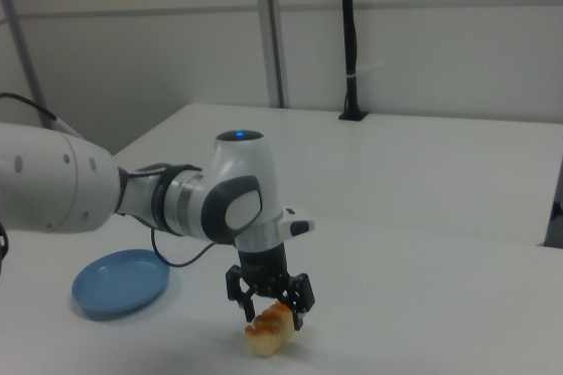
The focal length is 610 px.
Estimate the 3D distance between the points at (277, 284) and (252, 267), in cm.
5.7
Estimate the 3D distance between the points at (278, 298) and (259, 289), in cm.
3.7
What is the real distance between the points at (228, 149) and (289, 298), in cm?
27.8
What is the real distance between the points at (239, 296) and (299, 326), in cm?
11.6
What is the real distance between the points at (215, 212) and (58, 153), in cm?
24.5
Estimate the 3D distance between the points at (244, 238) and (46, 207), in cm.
36.3
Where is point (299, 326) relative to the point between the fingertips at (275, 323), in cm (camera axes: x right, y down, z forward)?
3.9, 0.1, -3.2
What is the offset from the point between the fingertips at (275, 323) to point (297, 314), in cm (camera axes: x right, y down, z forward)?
3.5, -2.2, -5.1
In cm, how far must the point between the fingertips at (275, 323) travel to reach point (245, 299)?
6.8
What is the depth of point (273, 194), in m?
0.903
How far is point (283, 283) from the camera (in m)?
0.972
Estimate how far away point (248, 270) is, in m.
0.957
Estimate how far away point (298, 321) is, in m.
1.006
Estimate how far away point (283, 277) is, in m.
0.969
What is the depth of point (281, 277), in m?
0.969
